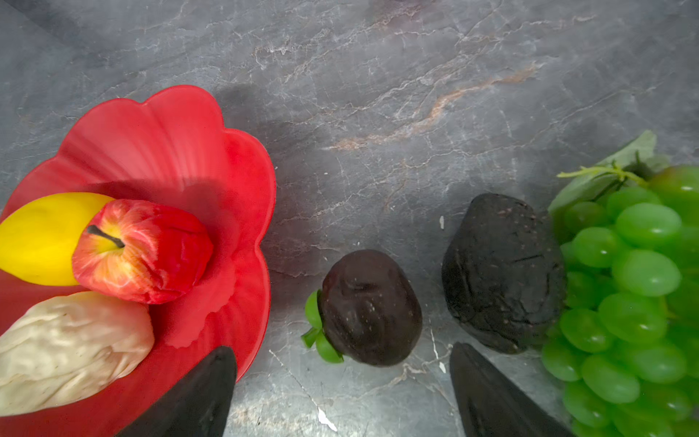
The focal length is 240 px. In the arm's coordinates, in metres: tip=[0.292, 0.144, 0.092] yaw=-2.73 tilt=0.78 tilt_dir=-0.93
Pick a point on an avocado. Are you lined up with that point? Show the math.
Avocado: pixel (503, 272)
Where the gripper would land, going straight down: (351, 342)
Offset right in the picture ≈ 0.072 m
Offset up in the picture ≈ 0.030 m
Picture right, in the arm's axes = (cos(yaw), sin(yaw)) = (cos(-2.73), sin(-2.73)) = (-0.916, -0.400)
Picture up, in the arm's axes = (-sin(yaw), cos(yaw)) = (0.400, -0.916)
Move = offset right * picture right + offset up * picture up = 0.072 * (-0.916, -0.400) + 0.030 * (0.400, -0.916) = (-0.054, -0.056) m
New position = tip + move = (0.292, 0.144) + (-0.054, -0.056) = (0.238, 0.088) m
Distance to move = sqrt((-0.054)^2 + (-0.056)^2) = 0.078 m
Lined up (within 0.02 m)? 0.078 >= 0.02, so no
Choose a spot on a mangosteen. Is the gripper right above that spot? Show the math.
Mangosteen: pixel (370, 306)
Where the gripper would land, going straight down: (351, 342)
Offset right in the picture ≈ 0.010 m
Offset up in the picture ≈ 0.015 m
Picture right, in the arm's axes = (cos(yaw), sin(yaw)) = (cos(-2.73), sin(-2.73)) = (-0.916, -0.400)
Picture up, in the arm's axes = (-sin(yaw), cos(yaw)) = (0.400, -0.916)
Move = offset right * picture right + offset up * picture up = 0.010 * (-0.916, -0.400) + 0.015 * (0.400, -0.916) = (-0.003, -0.018) m
New position = tip + move = (0.292, 0.144) + (-0.003, -0.018) = (0.289, 0.126) m
Distance to move = sqrt((-0.003)^2 + (-0.018)^2) = 0.018 m
Lined up (within 0.02 m)? 0.018 < 0.02, so yes
